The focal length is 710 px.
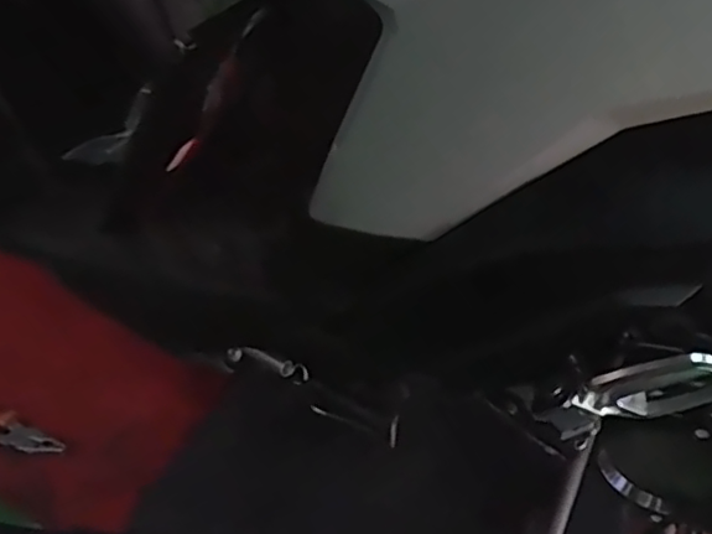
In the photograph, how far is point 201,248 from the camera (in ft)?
2.186

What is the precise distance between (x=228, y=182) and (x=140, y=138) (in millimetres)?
83

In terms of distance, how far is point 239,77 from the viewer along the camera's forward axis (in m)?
0.560

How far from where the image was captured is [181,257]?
2.177 feet

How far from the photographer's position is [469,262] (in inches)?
16.68

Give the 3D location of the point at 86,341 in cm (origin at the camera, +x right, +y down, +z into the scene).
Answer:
(-31.1, 8.6, 88.8)

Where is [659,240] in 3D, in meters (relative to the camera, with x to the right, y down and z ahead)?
(0.151, -0.013, 0.338)

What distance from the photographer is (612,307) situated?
0.365m

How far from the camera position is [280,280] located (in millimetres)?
559

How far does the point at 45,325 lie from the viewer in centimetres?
92.4

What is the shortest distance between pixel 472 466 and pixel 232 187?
42.7 centimetres

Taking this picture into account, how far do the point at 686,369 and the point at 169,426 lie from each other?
0.650 metres

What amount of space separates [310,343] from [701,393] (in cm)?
32.7

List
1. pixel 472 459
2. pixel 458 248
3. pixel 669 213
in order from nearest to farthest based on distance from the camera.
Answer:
pixel 669 213, pixel 458 248, pixel 472 459

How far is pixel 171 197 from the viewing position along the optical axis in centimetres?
69.1

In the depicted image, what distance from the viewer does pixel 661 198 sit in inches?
13.04

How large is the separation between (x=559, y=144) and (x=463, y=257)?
10.5 cm

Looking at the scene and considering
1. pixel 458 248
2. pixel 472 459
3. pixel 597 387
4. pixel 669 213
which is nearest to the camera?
pixel 669 213

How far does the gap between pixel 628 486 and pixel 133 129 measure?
495 millimetres

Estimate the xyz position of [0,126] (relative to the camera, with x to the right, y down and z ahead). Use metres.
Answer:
(-0.336, -0.135, 0.733)

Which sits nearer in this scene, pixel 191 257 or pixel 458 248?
pixel 458 248

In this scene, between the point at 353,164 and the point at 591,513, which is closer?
the point at 353,164
